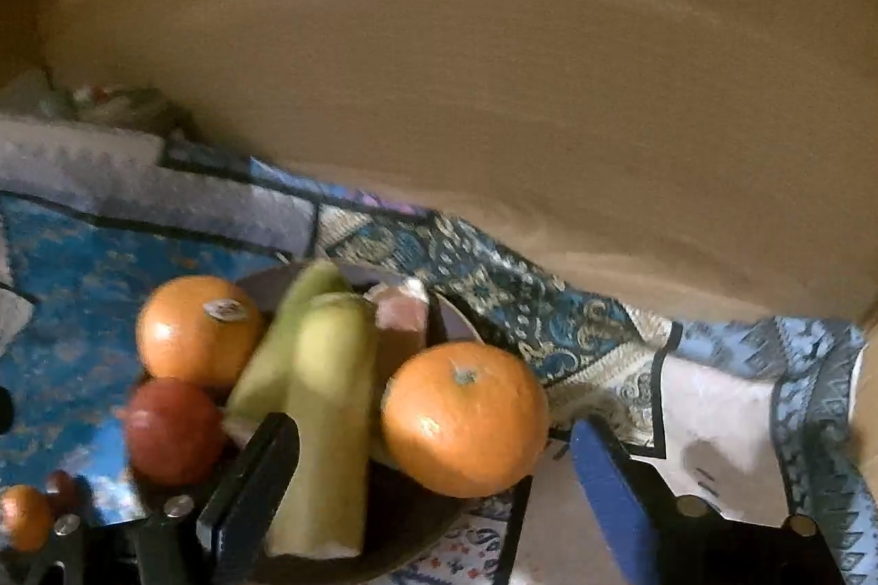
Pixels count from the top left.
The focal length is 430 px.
1. How much jaw opening does the large orange seen at 465,408 require?
a. 11.7 centimeters b. 3.3 centimeters c. 6.2 centimeters d. 1.8 centimeters
c
2. I want to know how far the large orange seen at 465,408 is from the camera.
a. 14.3 centimeters b. 6.7 centimeters c. 3.2 centimeters
a
